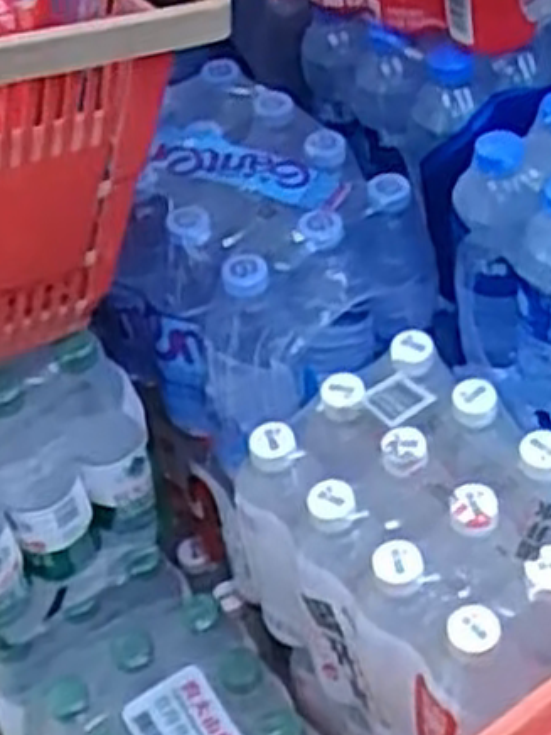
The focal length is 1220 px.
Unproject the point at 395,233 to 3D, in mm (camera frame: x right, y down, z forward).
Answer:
(90, -101, 911)

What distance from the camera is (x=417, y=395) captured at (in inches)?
32.77

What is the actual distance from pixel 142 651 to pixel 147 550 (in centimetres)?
8.6

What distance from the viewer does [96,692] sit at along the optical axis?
1.021 metres

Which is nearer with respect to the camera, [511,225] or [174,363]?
[511,225]

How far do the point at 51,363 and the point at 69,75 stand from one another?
25.0 centimetres

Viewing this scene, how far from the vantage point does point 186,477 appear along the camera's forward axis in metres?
1.066

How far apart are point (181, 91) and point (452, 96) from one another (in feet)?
0.822

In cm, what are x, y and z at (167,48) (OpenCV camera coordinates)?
(-6.4, -18.8, 71.2)

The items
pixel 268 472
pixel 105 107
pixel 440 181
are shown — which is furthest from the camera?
pixel 440 181

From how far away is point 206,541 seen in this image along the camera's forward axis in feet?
3.749

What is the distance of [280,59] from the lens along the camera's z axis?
1.039 m

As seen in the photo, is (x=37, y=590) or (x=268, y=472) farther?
(x=37, y=590)

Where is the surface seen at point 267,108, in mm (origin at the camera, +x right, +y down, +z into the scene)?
(-7, -208, 972)

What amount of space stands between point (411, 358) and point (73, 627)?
1.259 feet

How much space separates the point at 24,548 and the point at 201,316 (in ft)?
0.738

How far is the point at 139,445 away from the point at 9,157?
30.2 centimetres

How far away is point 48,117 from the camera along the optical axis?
28.52 inches

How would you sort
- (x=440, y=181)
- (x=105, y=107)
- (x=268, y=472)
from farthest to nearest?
(x=440, y=181) → (x=268, y=472) → (x=105, y=107)

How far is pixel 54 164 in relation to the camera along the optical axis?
0.750 m

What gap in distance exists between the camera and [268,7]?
1.003 m

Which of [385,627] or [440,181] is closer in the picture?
[385,627]

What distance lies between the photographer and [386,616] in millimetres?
758
